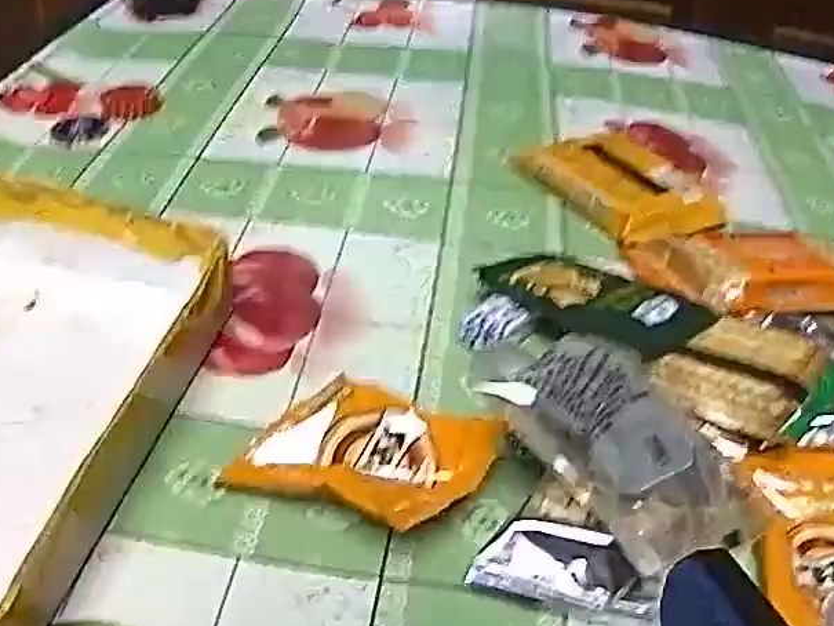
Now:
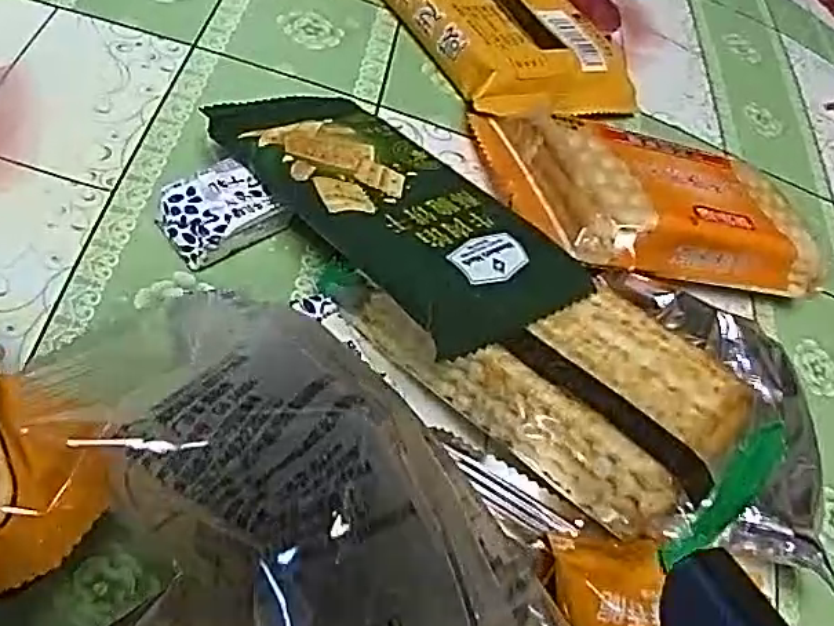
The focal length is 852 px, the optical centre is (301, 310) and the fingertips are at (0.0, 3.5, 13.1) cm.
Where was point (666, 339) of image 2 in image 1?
[766, 333]
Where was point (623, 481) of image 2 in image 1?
[757, 402]
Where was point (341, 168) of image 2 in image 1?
[561, 284]
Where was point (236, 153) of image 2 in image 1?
[498, 290]
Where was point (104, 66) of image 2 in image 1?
[392, 262]
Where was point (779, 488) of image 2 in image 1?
out of view
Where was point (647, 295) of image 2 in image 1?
[754, 318]
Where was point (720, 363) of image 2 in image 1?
[803, 338]
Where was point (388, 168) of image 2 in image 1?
[586, 280]
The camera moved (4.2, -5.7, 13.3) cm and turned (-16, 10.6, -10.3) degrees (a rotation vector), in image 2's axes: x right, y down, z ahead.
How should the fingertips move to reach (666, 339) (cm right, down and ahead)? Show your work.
In image 1: (766, 333)
Lens distortion: too large to triangulate
Depth by eye: about 18.4 cm
Right of the camera: about 8.4 cm
Down from the camera: about 0.7 cm
Offset = (right, down, depth) - fingertips = (8.4, 0.7, 18.4) - (0.0, 3.5, 13.1) = (8.4, -2.8, 5.3) cm
Would closing now pinch that exact spot? no
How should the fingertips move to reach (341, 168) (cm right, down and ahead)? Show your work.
In image 1: (561, 284)
Lens distortion: small
Without the rotation = (561, 284) rotated by (16, -10.6, 10.3) degrees = (425, 78)
Shift in y = 78 - 168 = -90 px
Pixels from centre = 78 - 310 = -232 px
Depth = (focal length * move down - pixels from centre * move ahead) / shift = (852 * (-5.7) - (-232) * 13.3) / (-90) = (-4856.4 - (-3085.6)) / (-90) = -1770.8 / (-90) = 19.7 cm
Right of the camera = (x - centre x) * depth / focal length = (341 - 301) * 19.7 / 852 = 0.9 cm
Down from the camera = (y - centre y) * depth / focal length = (168 - 310) * 19.7 / 852 = -3.3 cm
Offset = (right, down, depth) - fingertips = (0.9, -3.3, 19.7) - (0.0, 3.5, 13.1) = (0.9, -6.8, 6.6) cm
Would closing now pinch that exact spot? no
